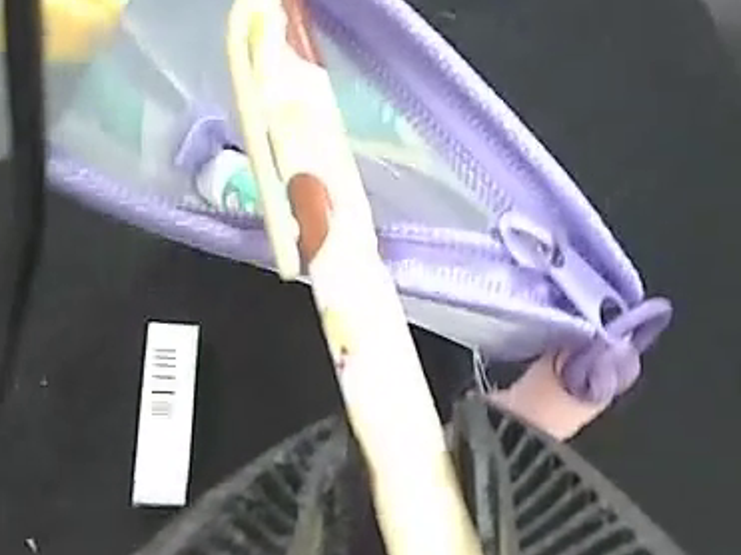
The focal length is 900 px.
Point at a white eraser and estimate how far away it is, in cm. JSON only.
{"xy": [164, 410], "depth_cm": 30.5}
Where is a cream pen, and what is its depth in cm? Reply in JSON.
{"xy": [328, 252], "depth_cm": 13.3}
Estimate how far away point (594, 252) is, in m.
0.170
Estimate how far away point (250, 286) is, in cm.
33.2
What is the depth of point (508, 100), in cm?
39.0
